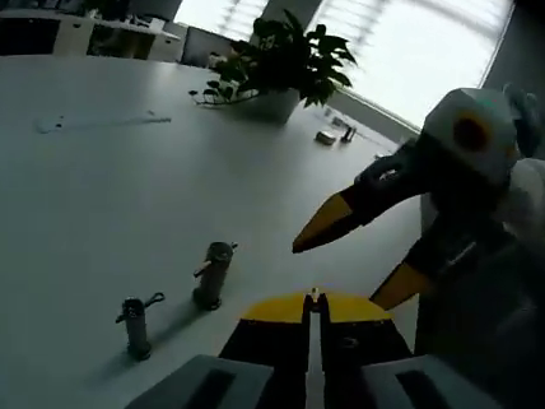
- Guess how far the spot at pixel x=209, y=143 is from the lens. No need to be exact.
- Approximately 0.51 m
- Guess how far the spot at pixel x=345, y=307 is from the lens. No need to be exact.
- Approximately 0.10 m
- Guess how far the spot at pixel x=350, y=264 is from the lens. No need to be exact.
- Approximately 0.36 m
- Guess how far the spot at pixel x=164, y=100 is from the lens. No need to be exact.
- Approximately 0.62 m
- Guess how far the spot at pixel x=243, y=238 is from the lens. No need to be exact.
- Approximately 0.32 m
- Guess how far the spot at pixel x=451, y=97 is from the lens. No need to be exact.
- Approximately 0.14 m
